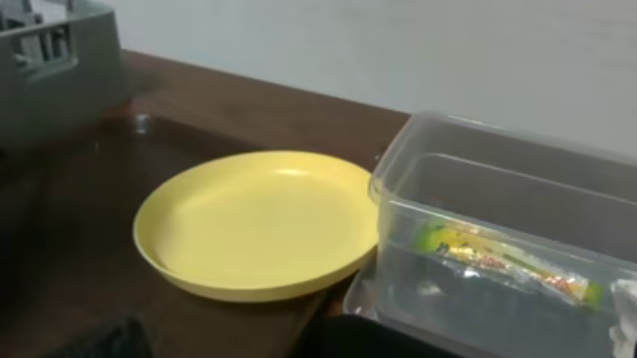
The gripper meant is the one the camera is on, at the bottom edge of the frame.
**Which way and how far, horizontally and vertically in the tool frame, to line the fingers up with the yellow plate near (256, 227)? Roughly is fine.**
Left 100mm, then down 126mm

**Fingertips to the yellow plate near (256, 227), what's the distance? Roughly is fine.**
About 306mm

